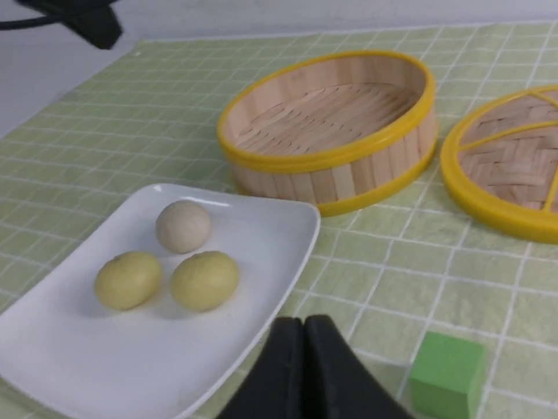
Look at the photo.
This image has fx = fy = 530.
How much distance separates the camera from pixel 292,119?
[A] 60.9 cm
[B] 117.1 cm
A
How much distance separates the camera from pixel 372,344?
[A] 36.8 cm
[B] 17.8 cm
A
How much distance separates the camera from pixel 401,128?
[A] 18.7 cm
[B] 11.8 cm
[C] 29.6 cm
[D] 46.8 cm
D
How much distance separates the camera from pixel 11,156?
[A] 82.7 cm
[B] 160.7 cm
A
How much distance separates the camera from pixel 7,189?
[A] 73.0 cm
[B] 229.5 cm
[C] 106.9 cm
[D] 156.6 cm
A
How much distance separates the camera from pixel 535,249?
[A] 83.3 cm
[B] 40.1 cm
B
Could you estimate how far pixel 34,128 is from the camera?
[A] 89.7 cm
[B] 191.7 cm
A
How much is the distance from pixel 401,128 to pixel 34,128?
[A] 67.8 cm
[B] 37.5 cm
A
